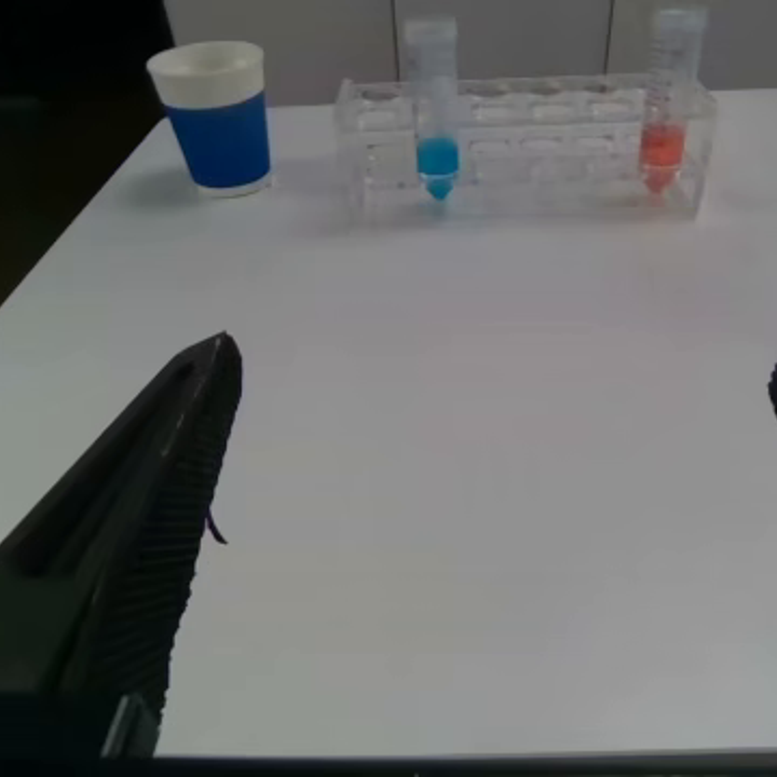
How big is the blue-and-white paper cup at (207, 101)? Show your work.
Real span ≈ 10.6 cm
Opposite edges: (204, 44), (214, 195)
Span in pixels = sqrt((214 - 204)^2 + (195 - 44)^2) = 151 px
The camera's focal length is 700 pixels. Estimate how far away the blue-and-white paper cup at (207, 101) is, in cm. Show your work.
Distance from the camera = focal length * real span / span in pixels = 700 * 10.6 / 151 = 49.1 cm
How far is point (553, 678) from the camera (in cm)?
23.2
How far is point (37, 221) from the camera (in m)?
2.182
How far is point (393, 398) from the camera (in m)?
0.341
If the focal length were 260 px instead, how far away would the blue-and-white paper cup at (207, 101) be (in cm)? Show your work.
Distance from the camera = focal length * real span / span in pixels = 260 * 10.6 / 151 = 18.3 cm
